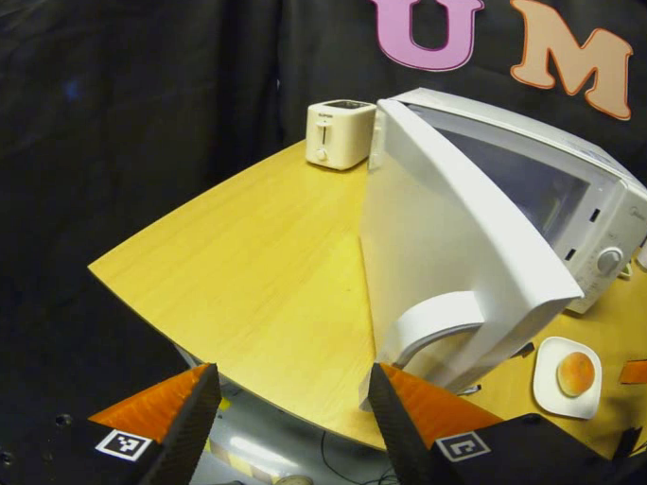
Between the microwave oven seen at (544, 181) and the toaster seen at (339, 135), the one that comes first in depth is the microwave oven.
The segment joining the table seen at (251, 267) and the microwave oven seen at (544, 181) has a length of 41.6 centimetres.
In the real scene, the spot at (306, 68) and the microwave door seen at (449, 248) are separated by 84.5 centimetres, point to point.
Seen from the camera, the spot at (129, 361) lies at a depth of 67.8 centimetres.
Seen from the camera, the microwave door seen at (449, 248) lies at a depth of 16.5 centimetres.
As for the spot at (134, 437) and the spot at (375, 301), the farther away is the spot at (375, 301).
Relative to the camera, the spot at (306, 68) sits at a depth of 75.9 centimetres.
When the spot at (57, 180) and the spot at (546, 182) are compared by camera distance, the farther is the spot at (57, 180).
